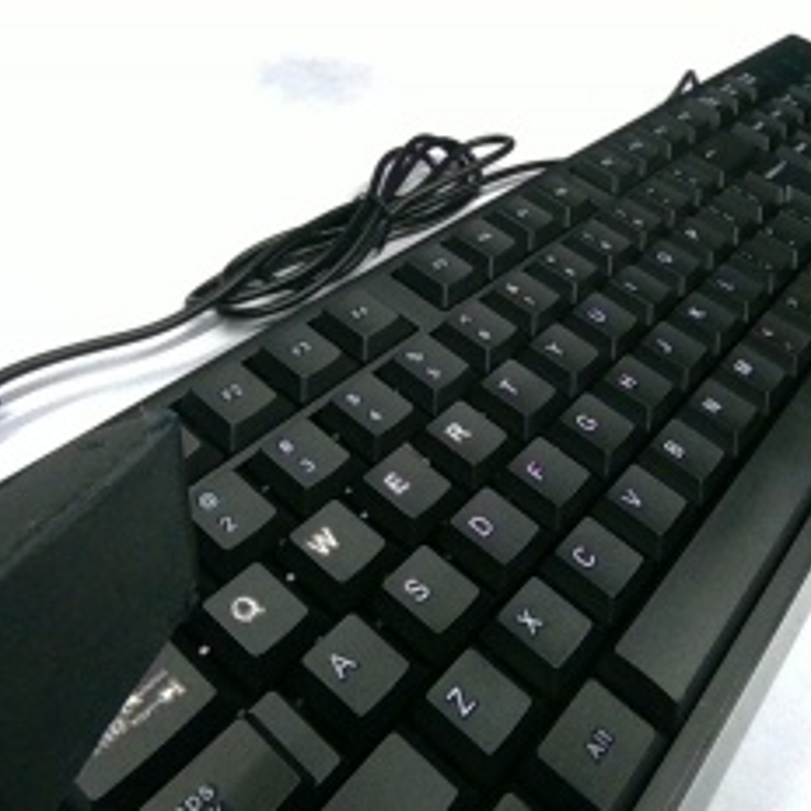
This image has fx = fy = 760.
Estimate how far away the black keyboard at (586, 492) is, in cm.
16.8
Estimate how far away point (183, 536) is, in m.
0.085
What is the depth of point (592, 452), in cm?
16.8
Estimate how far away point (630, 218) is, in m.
0.234
